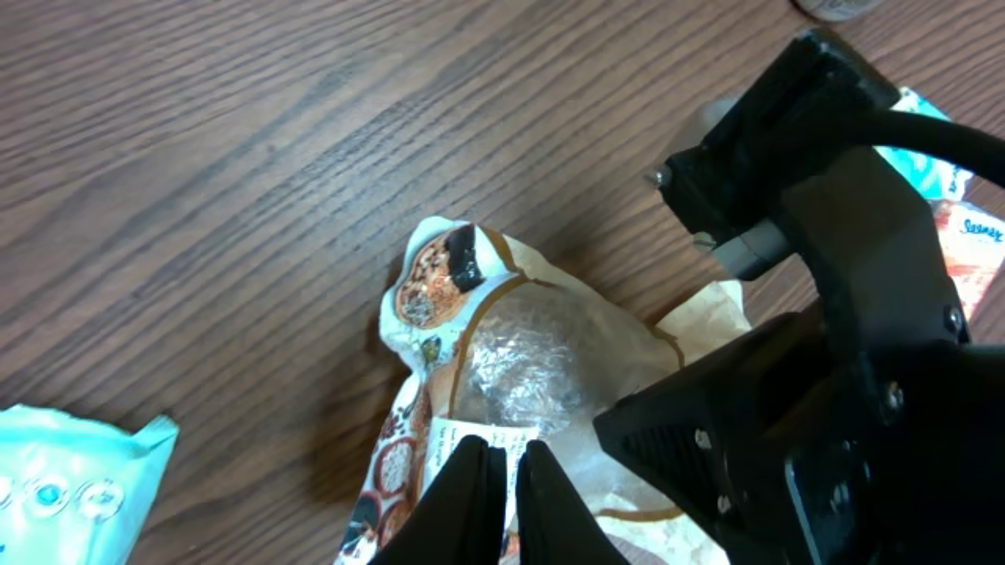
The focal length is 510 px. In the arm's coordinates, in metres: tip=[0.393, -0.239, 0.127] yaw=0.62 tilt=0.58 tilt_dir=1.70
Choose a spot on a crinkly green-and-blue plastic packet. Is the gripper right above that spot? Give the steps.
Crinkly green-and-blue plastic packet: at (82, 470)
Going straight down, the gripper lands at: (425, 388)
Offset right in the image ~ -0.112 m
Offset up in the image ~ -0.027 m
Image right, in the arm's axes = (cos(yaw), sin(yaw)) = (cos(0.62), sin(0.62)) = (0.814, 0.581)
Image up, in the arm's axes = (-sin(yaw), cos(yaw)) = (-0.581, 0.814)
Move = offset right * image right + offset up * image up = -0.112 * (0.814, 0.581) + (-0.027) * (-0.581, 0.814) = (-0.075, -0.087) m
New position = tip + move = (0.393, -0.239) + (-0.075, -0.087) = (0.318, -0.326) m
Length of the move = sqrt((-0.075)**2 + (-0.087)**2) = 0.115 m
Lined up (within 0.02 m)? 0.115 >= 0.02, so no
